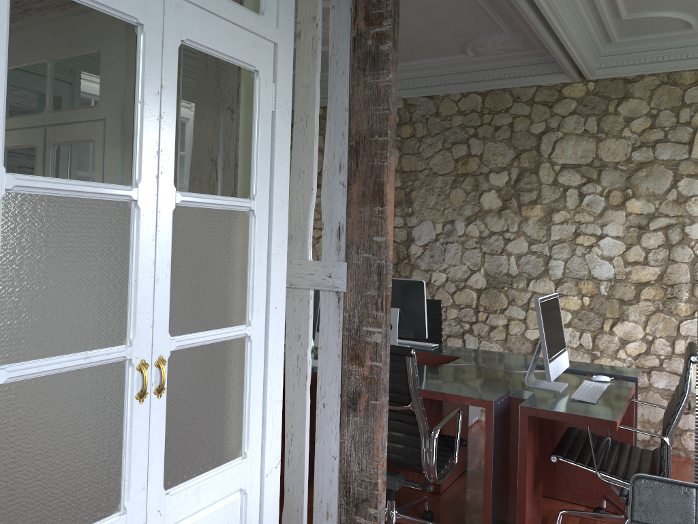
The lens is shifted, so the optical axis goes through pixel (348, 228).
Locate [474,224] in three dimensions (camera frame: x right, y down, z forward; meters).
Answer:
(1.06, -0.03, 5.13)

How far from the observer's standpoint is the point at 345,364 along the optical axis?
2416 mm

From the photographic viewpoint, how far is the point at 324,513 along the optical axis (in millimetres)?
2455

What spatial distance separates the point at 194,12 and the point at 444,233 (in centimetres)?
375

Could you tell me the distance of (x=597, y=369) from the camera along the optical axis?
3.70 m

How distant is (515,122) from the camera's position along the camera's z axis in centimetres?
499

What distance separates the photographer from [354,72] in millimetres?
2434

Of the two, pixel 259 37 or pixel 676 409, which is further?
pixel 676 409

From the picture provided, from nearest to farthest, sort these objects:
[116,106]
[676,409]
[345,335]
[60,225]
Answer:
[60,225] → [116,106] → [345,335] → [676,409]

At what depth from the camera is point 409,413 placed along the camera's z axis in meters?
2.72

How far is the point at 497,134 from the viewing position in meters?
5.05

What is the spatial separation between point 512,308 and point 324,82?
272cm

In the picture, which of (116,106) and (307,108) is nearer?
(116,106)

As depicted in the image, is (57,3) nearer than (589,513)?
Yes

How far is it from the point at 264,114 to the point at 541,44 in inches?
123

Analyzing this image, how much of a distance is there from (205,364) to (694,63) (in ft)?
13.5

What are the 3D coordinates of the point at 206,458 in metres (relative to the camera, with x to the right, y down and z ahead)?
(-0.45, 0.73, 1.92)

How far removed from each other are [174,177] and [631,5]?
3.28 meters

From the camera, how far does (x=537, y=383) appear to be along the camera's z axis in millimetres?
3256

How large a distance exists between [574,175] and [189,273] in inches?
146

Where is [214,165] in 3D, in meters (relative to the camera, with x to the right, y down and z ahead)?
(-0.43, -0.20, 1.93)

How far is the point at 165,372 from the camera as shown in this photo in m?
1.75

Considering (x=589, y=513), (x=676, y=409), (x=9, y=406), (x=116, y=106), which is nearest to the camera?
(x=9, y=406)
